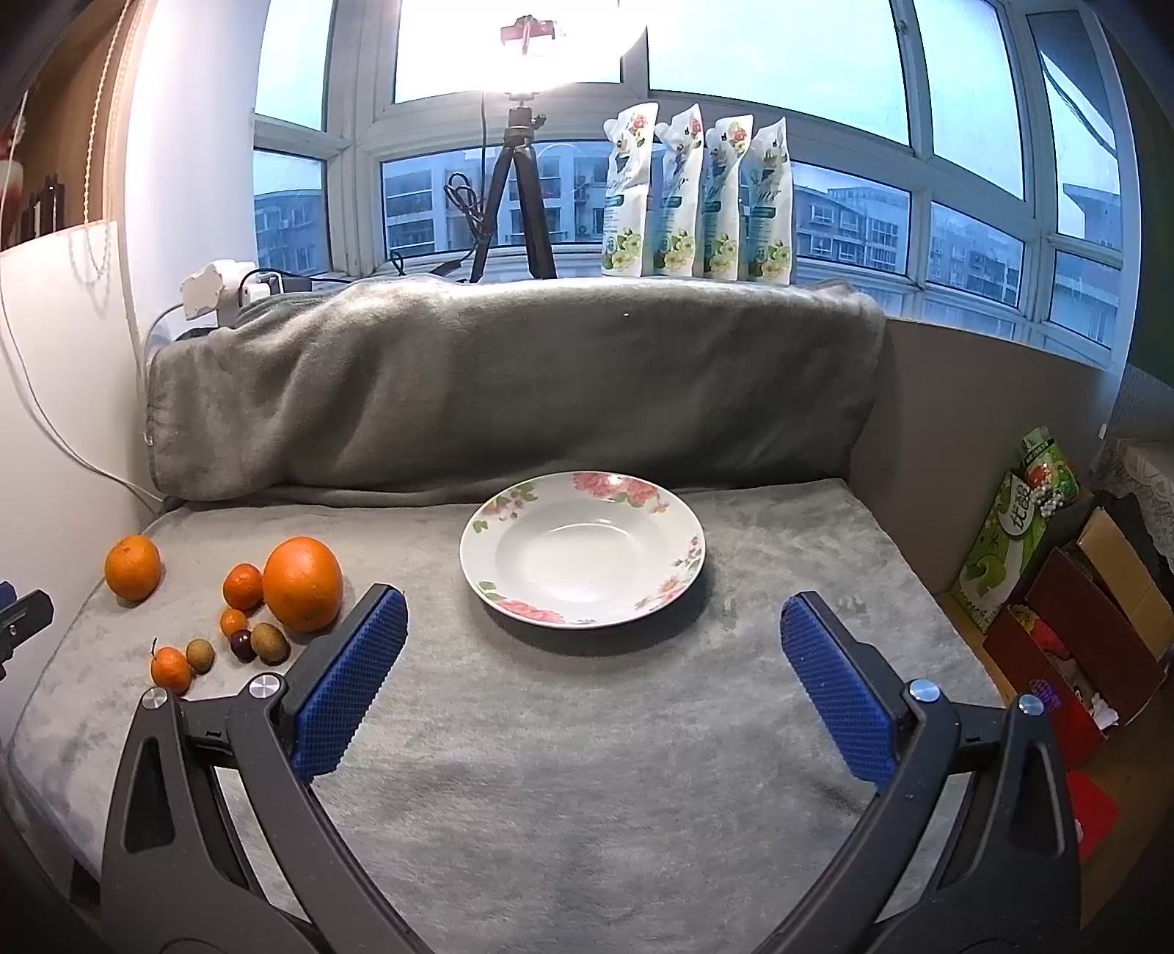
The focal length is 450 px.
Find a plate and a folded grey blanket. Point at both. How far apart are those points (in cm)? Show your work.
Plate: at (583, 551), depth ≈ 35.4 cm
Folded grey blanket: at (505, 382), depth ≈ 37.5 cm
Gap across the image ≈ 15.3 cm
Depth gap = 37.5 - 35.4 = 2.1 cm
Distance = sqrt(gap across the image^2 + depth gap^2) = sqrt(15.3^2 + 2.1^2) = 15.4 cm
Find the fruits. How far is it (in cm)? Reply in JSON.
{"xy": [304, 584], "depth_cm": 25.6}
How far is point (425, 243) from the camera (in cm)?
102.4
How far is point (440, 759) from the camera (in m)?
0.20
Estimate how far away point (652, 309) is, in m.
0.36
